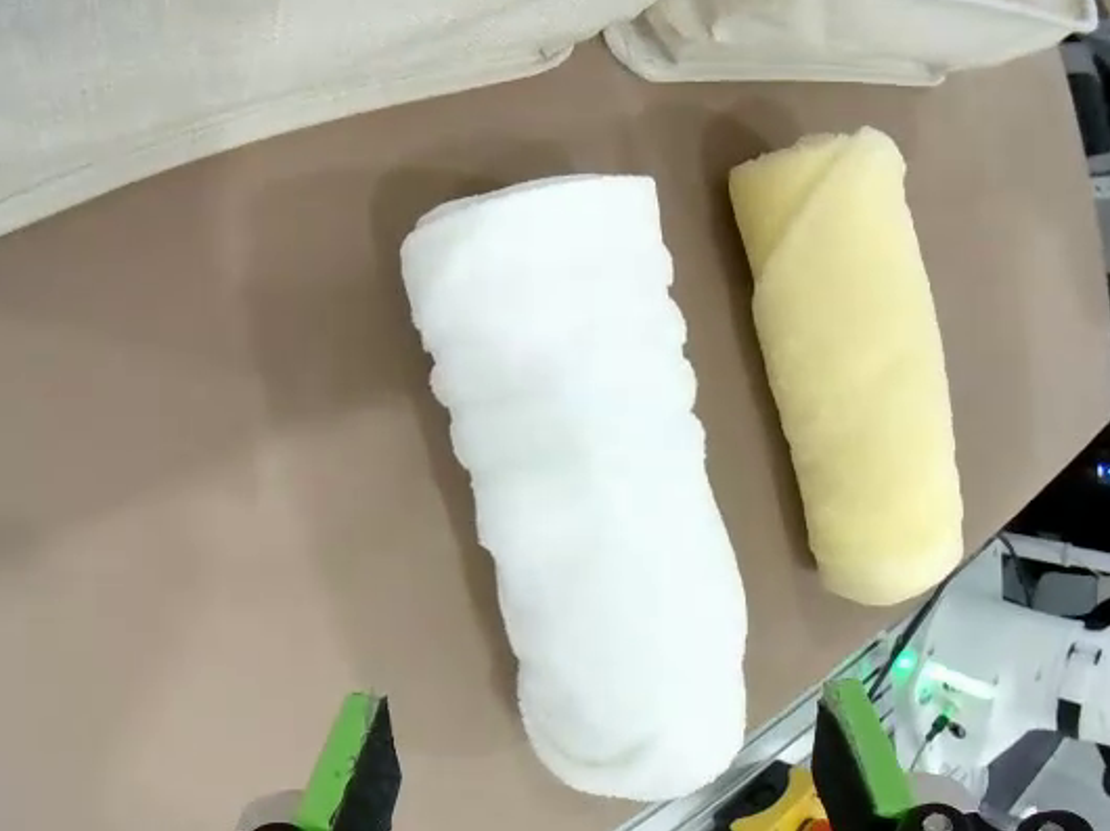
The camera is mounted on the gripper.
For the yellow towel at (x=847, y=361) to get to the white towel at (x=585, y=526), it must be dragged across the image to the left.
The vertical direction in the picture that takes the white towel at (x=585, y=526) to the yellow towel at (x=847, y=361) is up.
